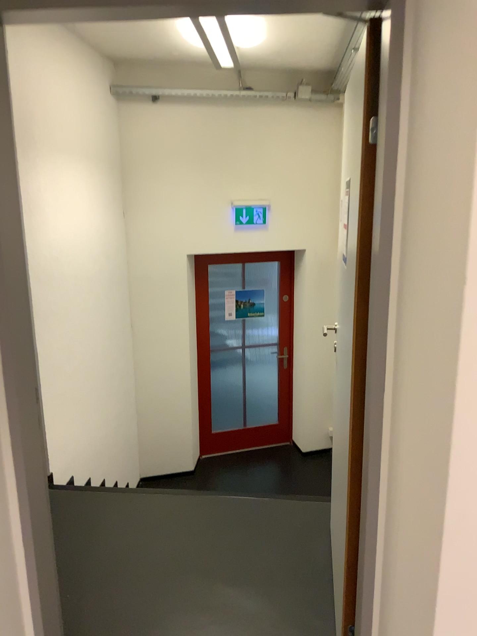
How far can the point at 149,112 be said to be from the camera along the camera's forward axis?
4.25 meters

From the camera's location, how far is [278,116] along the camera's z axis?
15.0ft

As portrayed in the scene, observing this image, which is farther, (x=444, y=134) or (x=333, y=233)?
(x=333, y=233)

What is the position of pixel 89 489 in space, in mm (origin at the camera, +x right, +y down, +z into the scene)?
(-803, 968, 2865)

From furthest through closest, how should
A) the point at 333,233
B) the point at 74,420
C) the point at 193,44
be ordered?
1. the point at 333,233
2. the point at 193,44
3. the point at 74,420

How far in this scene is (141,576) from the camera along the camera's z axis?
2227 millimetres

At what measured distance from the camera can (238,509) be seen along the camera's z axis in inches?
106

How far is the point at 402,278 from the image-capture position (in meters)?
1.15

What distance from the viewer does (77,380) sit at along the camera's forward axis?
3309 millimetres

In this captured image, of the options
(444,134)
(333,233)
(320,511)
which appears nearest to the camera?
(444,134)

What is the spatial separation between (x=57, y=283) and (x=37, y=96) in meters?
0.99

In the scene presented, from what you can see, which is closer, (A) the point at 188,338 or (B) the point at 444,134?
(B) the point at 444,134

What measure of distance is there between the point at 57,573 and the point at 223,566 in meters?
0.70

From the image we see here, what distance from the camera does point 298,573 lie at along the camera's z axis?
2242mm

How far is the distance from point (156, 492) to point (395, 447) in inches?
77.7

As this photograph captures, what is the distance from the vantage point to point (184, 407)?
4.89m

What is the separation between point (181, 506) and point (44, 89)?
7.61ft

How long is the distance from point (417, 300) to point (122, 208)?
11.9ft

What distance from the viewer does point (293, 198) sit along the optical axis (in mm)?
4773

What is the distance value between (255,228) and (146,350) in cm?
146

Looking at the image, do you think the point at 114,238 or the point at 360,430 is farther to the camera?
the point at 114,238

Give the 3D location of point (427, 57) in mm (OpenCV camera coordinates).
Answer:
(353, -472, 981)

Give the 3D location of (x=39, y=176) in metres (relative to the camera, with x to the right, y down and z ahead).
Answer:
(-1.06, -0.72, 2.83)
